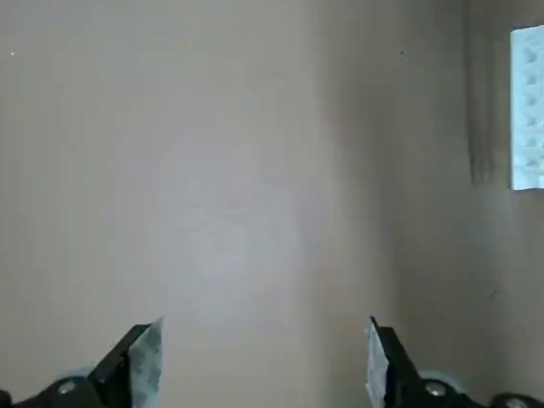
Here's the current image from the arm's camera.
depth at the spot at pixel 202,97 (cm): 54
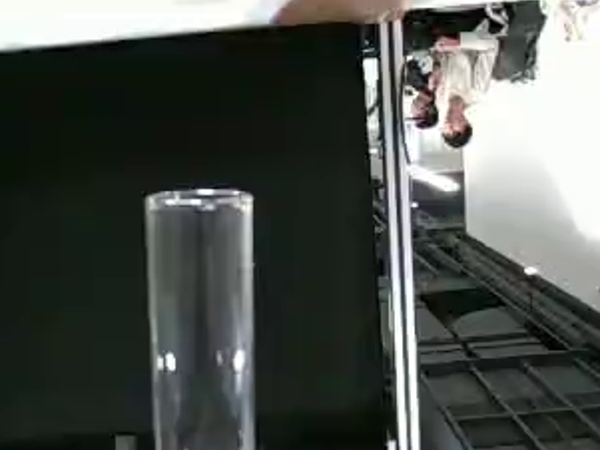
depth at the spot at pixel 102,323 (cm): 144
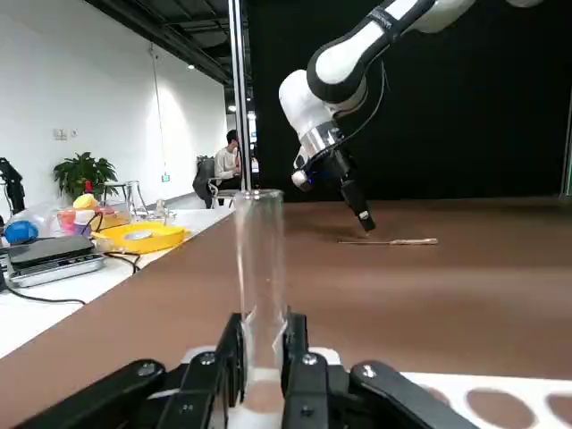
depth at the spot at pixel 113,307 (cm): 46
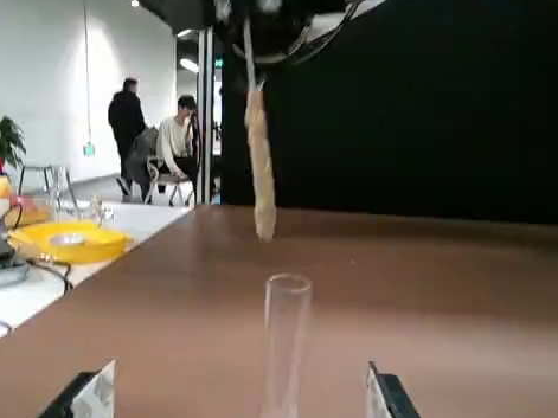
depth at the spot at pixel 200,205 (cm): 140
